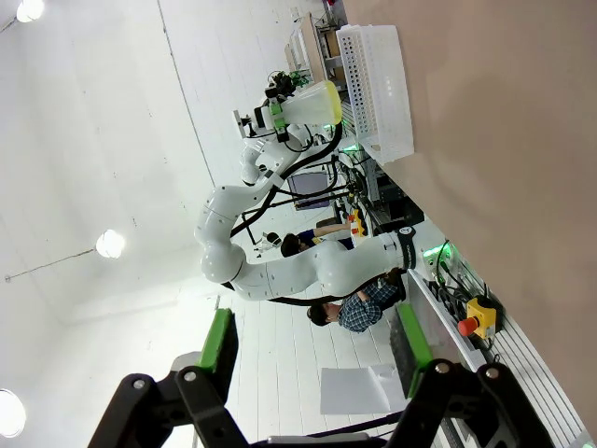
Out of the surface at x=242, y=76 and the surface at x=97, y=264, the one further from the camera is the surface at x=97, y=264.
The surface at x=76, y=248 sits 4.29 meters from the camera.
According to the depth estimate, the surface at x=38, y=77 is 3.13 meters from the camera.
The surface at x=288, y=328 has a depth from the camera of 3.24 meters.
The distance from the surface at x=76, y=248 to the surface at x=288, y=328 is 3.47 meters.
